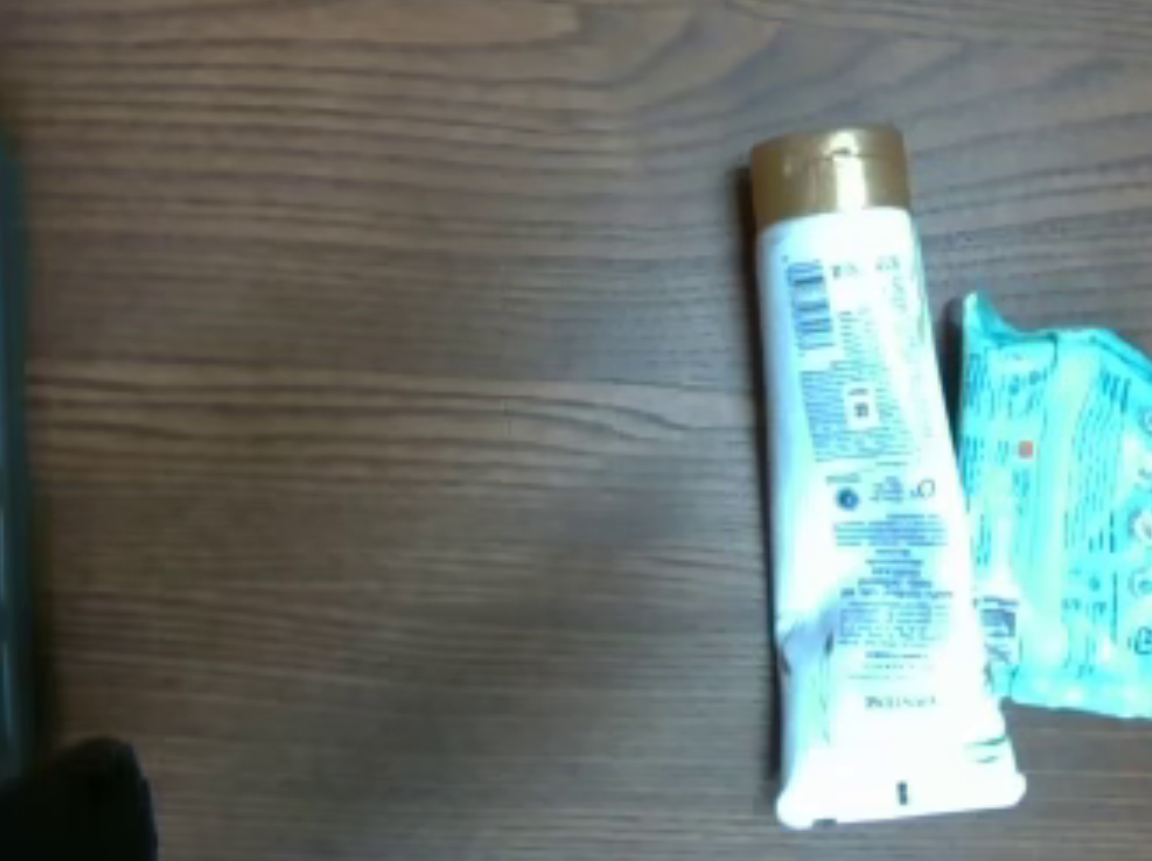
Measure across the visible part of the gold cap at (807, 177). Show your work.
Real size ≈ 4.6 cm
Edges: (753, 185), (905, 163)
Size in pixels = sqrt((905 - 753)^2 + (185 - 163)^2) = 154 px
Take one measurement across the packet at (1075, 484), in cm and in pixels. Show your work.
Real size ≈ 11.9 cm
Edges: (1067, 708), (1082, 330)
Size in pixels = sqrt((1082 - 1067)^2 + (708 - 330)^2) = 378 px
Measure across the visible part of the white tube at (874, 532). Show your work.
Real size ≈ 20.5 cm
Edges: (834, 135), (903, 814)
Size in pixels = sqrt((903 - 834)^2 + (814 - 135)^2) = 682 px
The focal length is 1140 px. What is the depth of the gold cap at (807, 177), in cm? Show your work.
Depth = focal length * real size / size in pixels = 1140 * 4.6 / 154 = 34.1 cm
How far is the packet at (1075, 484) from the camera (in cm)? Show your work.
Depth = focal length * real size / size in pixels = 1140 * 11.9 / 378 = 35.9 cm
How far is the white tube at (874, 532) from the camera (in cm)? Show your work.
Depth = focal length * real size / size in pixels = 1140 * 20.5 / 682 = 34.3 cm
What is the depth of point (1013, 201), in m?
0.383
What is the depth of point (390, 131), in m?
0.359
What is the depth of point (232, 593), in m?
0.349
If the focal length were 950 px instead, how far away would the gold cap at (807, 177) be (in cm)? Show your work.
Depth = focal length * real size / size in pixels = 950 * 4.6 / 154 = 28.4 cm
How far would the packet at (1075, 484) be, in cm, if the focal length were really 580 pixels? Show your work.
Depth = focal length * real size / size in pixels = 580 * 11.9 / 378 = 18.3 cm
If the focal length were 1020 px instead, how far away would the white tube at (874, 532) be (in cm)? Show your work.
Depth = focal length * real size / size in pixels = 1020 * 20.5 / 682 = 30.7 cm
